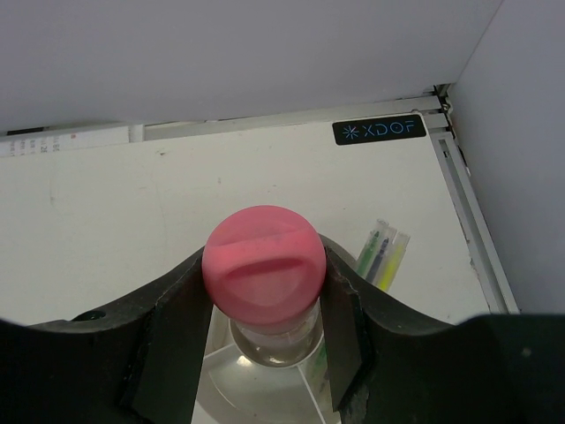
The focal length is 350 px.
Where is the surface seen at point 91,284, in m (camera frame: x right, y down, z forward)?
(-0.197, 0.069, 0.352)

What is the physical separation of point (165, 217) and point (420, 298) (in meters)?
0.279

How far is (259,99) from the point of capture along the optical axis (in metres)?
0.439

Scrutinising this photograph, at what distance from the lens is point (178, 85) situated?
40.7 cm

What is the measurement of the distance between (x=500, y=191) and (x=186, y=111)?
1.274 ft

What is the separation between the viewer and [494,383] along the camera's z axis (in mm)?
33

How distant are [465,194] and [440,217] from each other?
0.197 feet

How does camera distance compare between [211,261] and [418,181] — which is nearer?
[211,261]

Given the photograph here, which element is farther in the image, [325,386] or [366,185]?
[366,185]

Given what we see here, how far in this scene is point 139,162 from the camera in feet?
1.343

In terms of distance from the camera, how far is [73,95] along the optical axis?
404mm

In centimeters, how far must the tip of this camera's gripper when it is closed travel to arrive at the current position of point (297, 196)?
24.1

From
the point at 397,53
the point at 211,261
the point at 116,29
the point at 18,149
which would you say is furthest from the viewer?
the point at 18,149

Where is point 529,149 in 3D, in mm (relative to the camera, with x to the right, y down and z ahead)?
(244, -67, 338)

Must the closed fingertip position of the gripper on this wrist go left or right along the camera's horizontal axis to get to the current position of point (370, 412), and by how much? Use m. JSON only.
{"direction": "right", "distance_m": 0.025}

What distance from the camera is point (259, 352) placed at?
0.681 ft

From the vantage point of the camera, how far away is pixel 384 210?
14.85 inches

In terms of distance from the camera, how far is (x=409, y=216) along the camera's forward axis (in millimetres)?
374

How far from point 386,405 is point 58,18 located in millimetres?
408

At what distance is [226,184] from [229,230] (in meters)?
0.277

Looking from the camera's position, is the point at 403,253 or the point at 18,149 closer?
the point at 403,253

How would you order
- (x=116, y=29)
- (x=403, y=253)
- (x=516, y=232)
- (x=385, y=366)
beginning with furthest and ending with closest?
(x=516, y=232), (x=116, y=29), (x=403, y=253), (x=385, y=366)

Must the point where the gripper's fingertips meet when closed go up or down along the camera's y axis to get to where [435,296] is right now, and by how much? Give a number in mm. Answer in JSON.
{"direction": "down", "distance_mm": 62}

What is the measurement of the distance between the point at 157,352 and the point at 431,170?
0.386 m

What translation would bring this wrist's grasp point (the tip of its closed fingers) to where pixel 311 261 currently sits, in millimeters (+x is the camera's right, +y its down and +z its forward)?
(16, -1, -30)

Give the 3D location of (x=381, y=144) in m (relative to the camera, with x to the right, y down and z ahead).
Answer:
(0.118, -0.087, 0.412)

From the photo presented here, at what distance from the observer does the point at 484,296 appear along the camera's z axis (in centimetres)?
33.8
